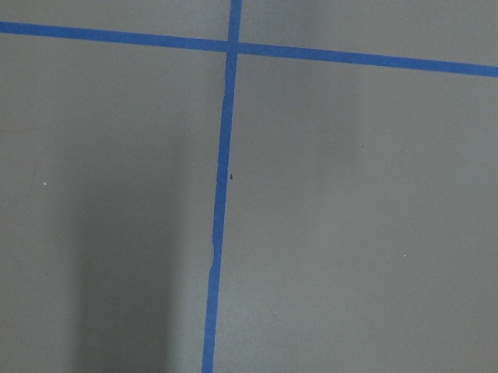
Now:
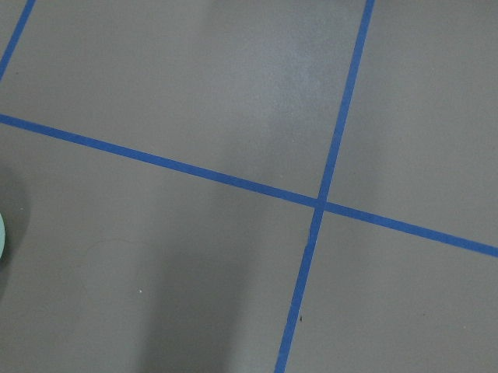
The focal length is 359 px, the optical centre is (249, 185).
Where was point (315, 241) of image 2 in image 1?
[233, 90]
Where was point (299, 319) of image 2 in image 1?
[230, 178]
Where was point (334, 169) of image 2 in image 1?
[241, 1]
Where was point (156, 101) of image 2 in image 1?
out of view
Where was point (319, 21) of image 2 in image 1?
out of view
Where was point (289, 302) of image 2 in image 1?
[216, 162]
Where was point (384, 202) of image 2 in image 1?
[304, 31]
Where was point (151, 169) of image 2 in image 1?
[21, 42]
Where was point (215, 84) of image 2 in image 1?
out of view
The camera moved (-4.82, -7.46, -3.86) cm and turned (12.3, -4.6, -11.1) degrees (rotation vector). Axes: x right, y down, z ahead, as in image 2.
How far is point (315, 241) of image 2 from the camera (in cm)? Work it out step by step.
Match in image 1: (233, 90)
Lens distortion: small
Without the rotation = (233, 90) rotated by (-12.3, 4.6, 11.1) degrees = (273, 170)
Disparity in y = 170 - 241 = -71 px
Pixels from centre = 170 - 185 = -15 px
Depth = (focal length × move down - pixels from centre × move ahead) / disparity = (359 × (-7.46) - (-15) × (-3.86)) / (-71) = (-2678.14 - 57.9) / (-71) = -2736.04 / (-71) = 38.5 cm
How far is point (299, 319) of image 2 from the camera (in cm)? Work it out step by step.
Match in image 1: (230, 178)
Lens distortion: small
Without the rotation = (230, 178) rotated by (-12.3, 4.6, 11.1) degrees = (253, 255)
Disparity in y = 255 - 319 = -64 px
Pixels from centre = 255 - 185 = 70 px
Depth = (focal length × move down - pixels from centre × move ahead) / disparity = (359 × (-7.46) - 70 × (-3.86)) / (-64) = (-2678.14 - (-270.2)) / (-64) = -2407.94 / (-64) = 37.6 cm
